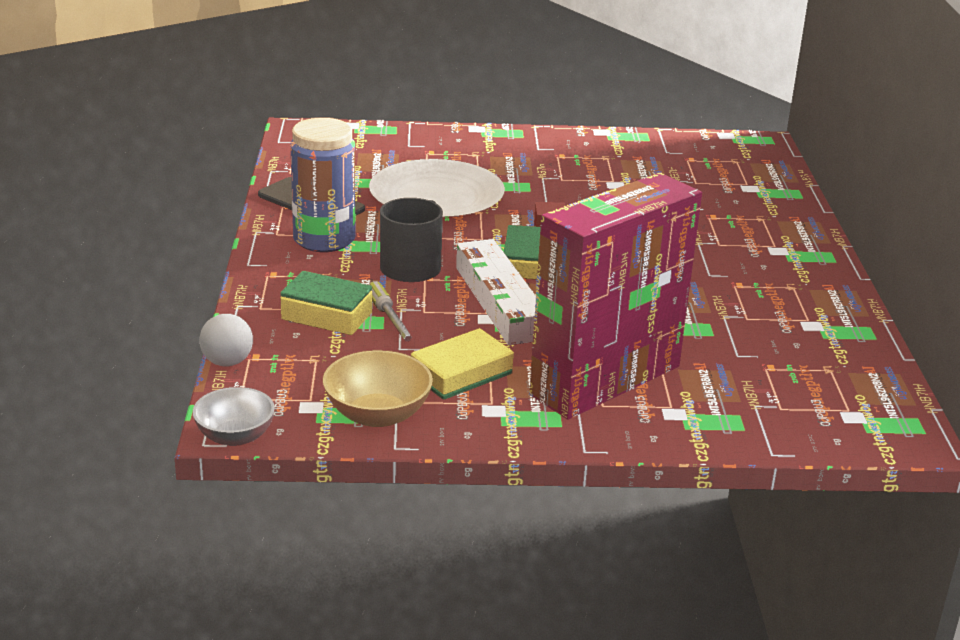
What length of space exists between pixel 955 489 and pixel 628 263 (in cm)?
40.4

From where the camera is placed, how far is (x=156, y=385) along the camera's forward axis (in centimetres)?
278.4

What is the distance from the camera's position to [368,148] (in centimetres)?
205.2

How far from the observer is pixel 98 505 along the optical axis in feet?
8.039

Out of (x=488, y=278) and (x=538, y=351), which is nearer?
(x=538, y=351)

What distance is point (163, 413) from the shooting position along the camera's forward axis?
2.701 metres

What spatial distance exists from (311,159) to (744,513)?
3.618ft

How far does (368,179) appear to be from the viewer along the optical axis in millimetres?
1959

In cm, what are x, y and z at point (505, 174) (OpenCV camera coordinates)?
(3.6, -20.6, 199.2)

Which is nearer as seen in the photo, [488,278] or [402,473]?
[402,473]

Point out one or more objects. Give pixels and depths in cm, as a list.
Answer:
- box [612, 292]: 142.3 cm
- sponge [326, 302]: 158.3 cm

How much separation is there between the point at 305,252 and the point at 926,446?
77.8cm

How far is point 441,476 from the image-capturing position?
140.2 cm

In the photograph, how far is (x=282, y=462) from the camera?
1.388 meters

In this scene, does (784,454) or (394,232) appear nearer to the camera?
(784,454)

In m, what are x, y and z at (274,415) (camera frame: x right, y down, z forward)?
(-0.212, 0.098, 1.450)

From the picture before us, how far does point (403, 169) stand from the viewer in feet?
6.427

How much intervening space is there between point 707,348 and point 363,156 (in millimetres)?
660
